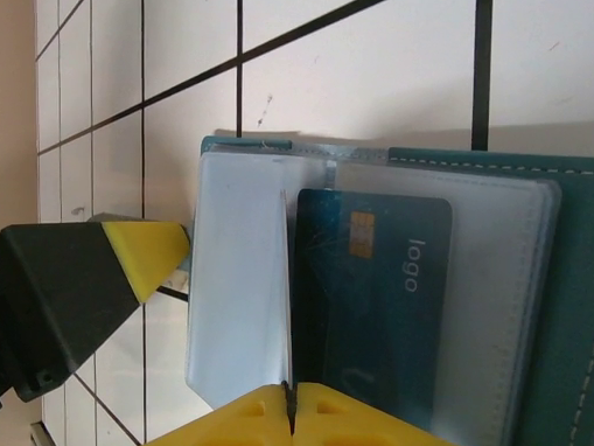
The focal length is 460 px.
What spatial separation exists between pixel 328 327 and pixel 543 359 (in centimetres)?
5.1

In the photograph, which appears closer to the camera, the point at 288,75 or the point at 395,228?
the point at 395,228

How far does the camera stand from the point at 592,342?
3.11 inches

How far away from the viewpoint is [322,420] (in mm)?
73

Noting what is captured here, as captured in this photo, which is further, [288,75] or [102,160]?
[102,160]

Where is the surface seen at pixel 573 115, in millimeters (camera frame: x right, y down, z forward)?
(53, -21, 90)

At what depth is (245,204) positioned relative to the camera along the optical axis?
0.511 feet

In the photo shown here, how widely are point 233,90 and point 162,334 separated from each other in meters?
0.133

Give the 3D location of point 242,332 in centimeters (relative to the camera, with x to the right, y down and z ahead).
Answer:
(-1.9, 3.7, 15.6)

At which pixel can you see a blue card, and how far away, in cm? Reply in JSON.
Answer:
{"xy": [371, 295], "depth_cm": 10.8}

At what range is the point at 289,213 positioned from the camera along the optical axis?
5.36 inches

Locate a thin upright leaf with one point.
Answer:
(286, 284)

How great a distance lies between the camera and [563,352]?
81 mm

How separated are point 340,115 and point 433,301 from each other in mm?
67

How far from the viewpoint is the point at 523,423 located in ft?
0.279

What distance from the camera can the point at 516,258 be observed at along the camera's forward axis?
0.082 meters

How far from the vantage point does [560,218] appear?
0.269ft

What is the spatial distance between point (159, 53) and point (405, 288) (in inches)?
7.76

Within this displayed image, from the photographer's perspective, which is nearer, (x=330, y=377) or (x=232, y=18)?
(x=330, y=377)
